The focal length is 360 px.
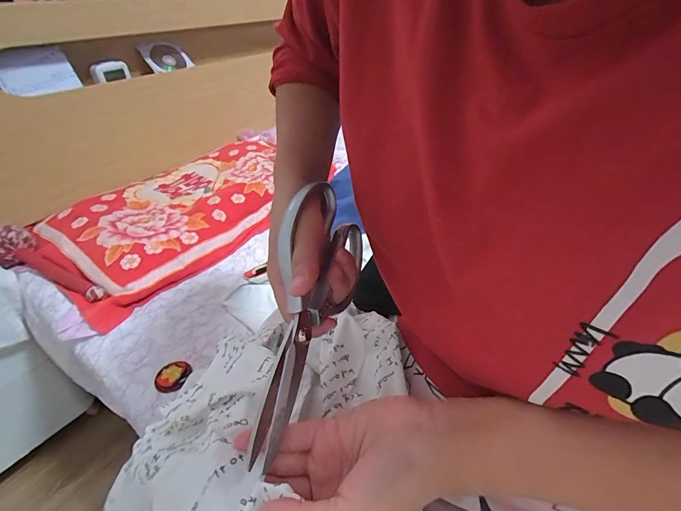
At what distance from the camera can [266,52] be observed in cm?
119.5

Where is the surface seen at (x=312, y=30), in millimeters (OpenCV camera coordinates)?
(-24, -195, 307)

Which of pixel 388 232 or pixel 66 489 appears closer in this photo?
pixel 388 232

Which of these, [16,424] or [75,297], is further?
[16,424]

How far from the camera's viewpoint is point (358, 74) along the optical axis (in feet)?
0.793

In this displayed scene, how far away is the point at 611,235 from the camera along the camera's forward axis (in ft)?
0.462

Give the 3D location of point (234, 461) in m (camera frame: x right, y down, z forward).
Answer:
(-0.067, 0.130, 0.224)

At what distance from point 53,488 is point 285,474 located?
0.844m

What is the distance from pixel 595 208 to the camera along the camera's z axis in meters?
0.144

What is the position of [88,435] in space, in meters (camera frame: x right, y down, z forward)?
(-0.588, 0.421, 0.829)

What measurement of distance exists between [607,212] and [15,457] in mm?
1073

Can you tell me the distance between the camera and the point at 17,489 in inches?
29.25

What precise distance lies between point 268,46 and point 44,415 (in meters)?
1.200

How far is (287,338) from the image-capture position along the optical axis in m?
0.247

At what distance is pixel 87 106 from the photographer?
2.807ft

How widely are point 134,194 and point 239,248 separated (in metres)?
0.327

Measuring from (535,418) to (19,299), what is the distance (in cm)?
84.9

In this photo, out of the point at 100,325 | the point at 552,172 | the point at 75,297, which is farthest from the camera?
the point at 75,297

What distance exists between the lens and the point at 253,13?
1178 millimetres

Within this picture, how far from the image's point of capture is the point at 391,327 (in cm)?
31.8

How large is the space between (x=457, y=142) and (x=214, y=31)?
3.913 ft

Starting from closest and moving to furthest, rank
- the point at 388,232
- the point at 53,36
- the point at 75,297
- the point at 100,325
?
the point at 388,232 → the point at 100,325 → the point at 75,297 → the point at 53,36
